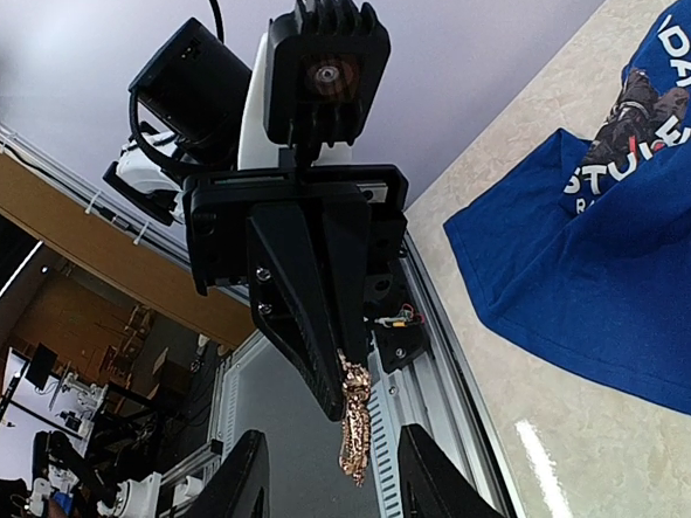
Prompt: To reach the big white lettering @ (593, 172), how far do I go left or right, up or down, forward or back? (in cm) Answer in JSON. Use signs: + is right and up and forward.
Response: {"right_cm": 25.8, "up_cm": 1.1, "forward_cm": 25.2}

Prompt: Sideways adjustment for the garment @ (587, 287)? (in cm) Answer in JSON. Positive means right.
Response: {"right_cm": 24.0}

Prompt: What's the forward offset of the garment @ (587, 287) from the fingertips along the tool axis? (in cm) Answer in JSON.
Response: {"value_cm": 19.8}

